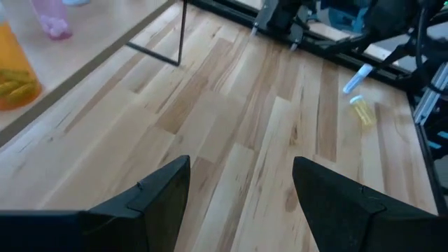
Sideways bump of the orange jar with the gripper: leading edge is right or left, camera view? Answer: Left.
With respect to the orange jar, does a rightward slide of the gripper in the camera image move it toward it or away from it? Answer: Away from it.
